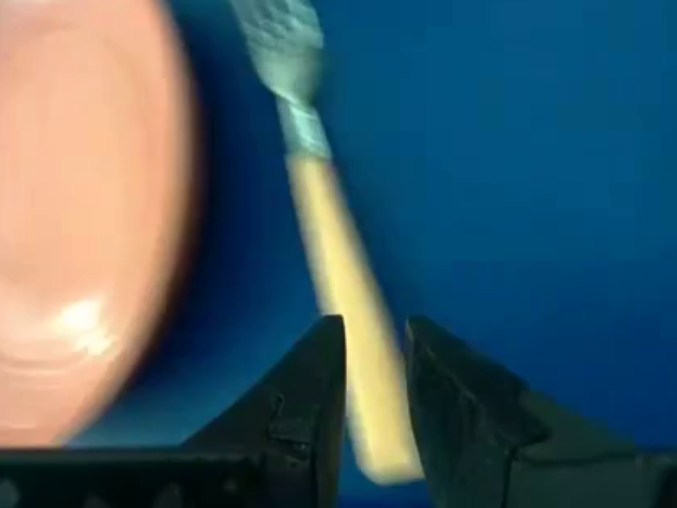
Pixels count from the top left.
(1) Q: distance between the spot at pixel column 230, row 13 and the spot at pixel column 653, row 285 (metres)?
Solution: 0.190 metres
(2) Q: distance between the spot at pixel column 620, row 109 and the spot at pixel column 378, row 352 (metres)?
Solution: 0.106 metres
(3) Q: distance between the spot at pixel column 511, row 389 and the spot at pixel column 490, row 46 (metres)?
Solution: 0.138 metres
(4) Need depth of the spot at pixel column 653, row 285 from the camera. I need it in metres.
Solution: 0.151 metres
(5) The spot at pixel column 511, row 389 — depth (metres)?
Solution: 0.072 metres
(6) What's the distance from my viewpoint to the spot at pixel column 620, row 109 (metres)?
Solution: 0.157 metres
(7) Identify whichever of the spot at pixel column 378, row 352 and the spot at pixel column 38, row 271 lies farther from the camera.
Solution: The spot at pixel column 38, row 271
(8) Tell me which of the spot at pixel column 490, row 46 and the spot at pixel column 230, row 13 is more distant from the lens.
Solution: The spot at pixel column 230, row 13
